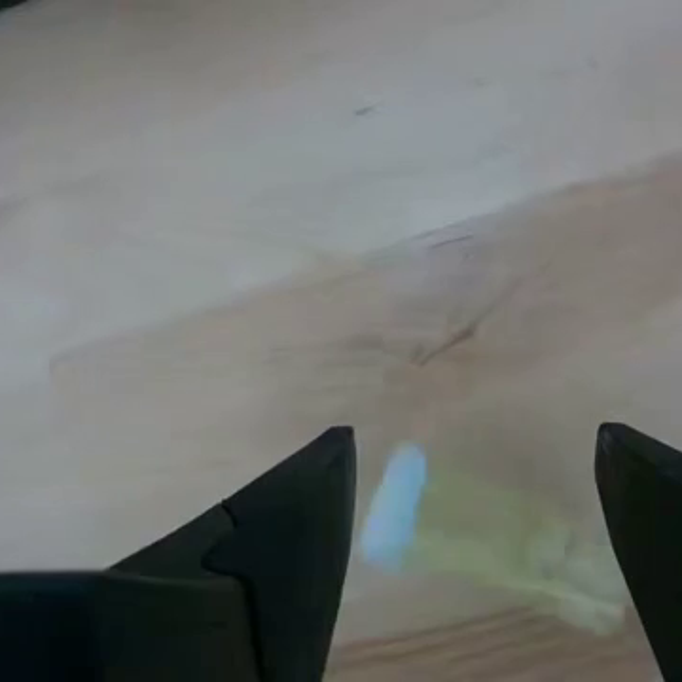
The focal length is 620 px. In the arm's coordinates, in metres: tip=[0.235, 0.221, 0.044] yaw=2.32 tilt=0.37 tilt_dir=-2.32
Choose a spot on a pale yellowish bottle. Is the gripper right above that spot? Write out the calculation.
Pale yellowish bottle: pixel (459, 535)
Where the gripper would land: (463, 423)
Error right in the picture ≈ -0.002 m
Error up in the picture ≈ -0.030 m
Picture right, in the arm's axes = (cos(yaw), sin(yaw)) = (cos(2.32), sin(2.32)) = (-0.681, 0.732)
Picture up, in the arm's axes = (-sin(yaw), cos(yaw)) = (-0.732, -0.681)
Move = error right · picture right + error up · picture up = -0.002 · (-0.681, 0.732) + (-0.030) · (-0.732, -0.681) = (0.023, 0.019) m
Target = tip + move = (0.235, 0.221) + (0.023, 0.019) = (0.258, 0.240) m
Distance to move = √(0.023² + 0.019²) = 0.030 m
Lined up (within 0.02 m)? 0.030 ≥ 0.02, so no
